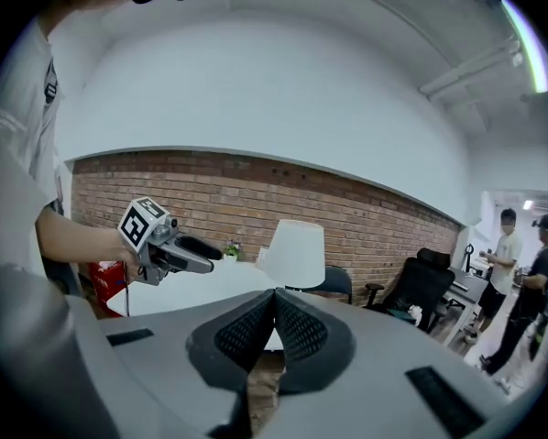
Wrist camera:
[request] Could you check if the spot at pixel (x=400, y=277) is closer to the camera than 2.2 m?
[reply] yes
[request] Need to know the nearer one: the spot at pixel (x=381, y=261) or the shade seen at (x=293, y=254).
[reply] the shade seen at (x=293, y=254)
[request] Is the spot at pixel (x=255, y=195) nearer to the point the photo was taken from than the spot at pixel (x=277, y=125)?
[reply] no
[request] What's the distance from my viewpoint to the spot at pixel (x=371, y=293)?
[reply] about 0.968 m
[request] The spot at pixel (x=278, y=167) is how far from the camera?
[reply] about 0.849 m
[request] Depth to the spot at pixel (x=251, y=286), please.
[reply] about 0.661 m
